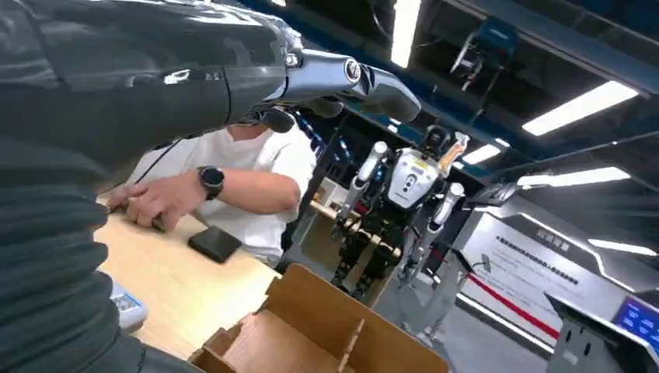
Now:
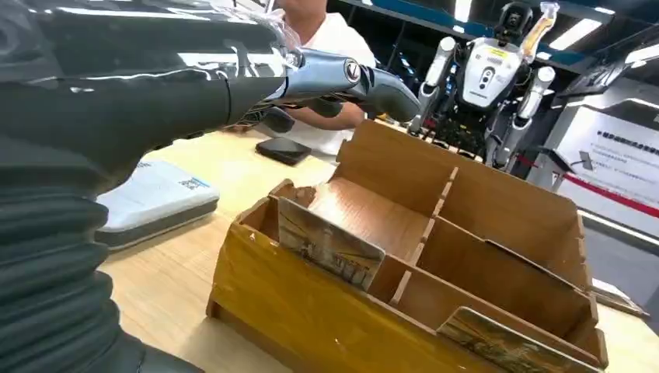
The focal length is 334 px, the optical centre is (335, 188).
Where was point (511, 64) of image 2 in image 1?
[430, 175]
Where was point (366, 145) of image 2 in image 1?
[292, 286]
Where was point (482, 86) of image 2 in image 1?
[405, 189]
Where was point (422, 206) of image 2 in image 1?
[330, 345]
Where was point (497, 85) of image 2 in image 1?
[418, 191]
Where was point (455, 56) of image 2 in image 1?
[386, 159]
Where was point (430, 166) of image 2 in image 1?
[342, 314]
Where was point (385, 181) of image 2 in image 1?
[304, 319]
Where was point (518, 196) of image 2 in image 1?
[407, 351]
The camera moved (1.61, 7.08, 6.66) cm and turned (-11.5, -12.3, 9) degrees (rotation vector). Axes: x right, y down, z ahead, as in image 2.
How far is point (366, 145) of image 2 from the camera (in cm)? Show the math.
In image 1: (292, 286)
Lens distortion: small
With the camera's turn undone = (292, 286) rotated by (11.5, 12.3, -9) degrees = (374, 216)
Parallax in y = 216 - 145 = 71 px
Pixels from centre = 216 - 188 = 28 px
Depth = (focal length * move down - pixels from centre * move ahead) / parallax = (334 * 7.08 - 28 * 6.66) / 71 = (2364.72 - 186.48) / 71 = 2178.24 / 71 = 30.7 cm
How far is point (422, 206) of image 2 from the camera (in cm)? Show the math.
In image 1: (330, 345)
Lens distortion: small
With the camera's turn undone = (330, 345) rotated by (11.5, 12.3, -9) degrees = (419, 266)
Parallax in y = 266 - 206 = 60 px
Pixels from centre = 266 - 188 = 78 px
Depth = (focal length * move down - pixels from centre * move ahead) / parallax = (334 * 7.08 - 78 * 6.66) / 60 = (2364.72 - 519.48) / 60 = 1845.24 / 60 = 30.8 cm
